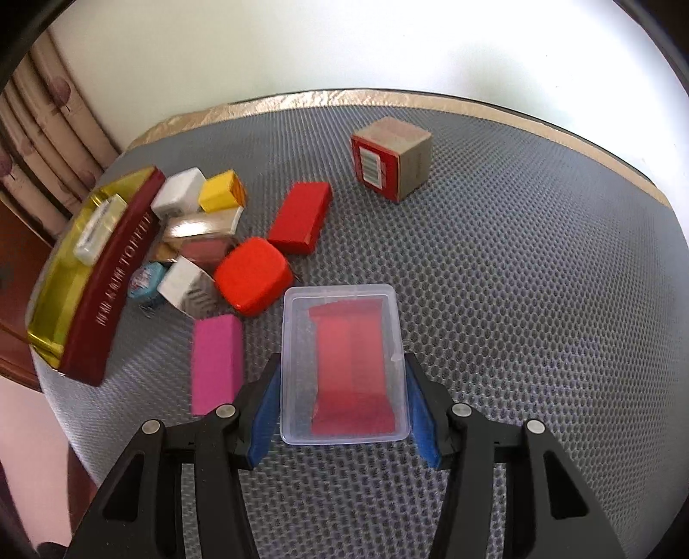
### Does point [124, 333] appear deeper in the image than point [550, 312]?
Yes

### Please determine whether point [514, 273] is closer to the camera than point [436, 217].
Yes

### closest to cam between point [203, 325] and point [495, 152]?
Point [203, 325]

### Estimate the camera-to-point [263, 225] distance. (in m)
0.198 metres

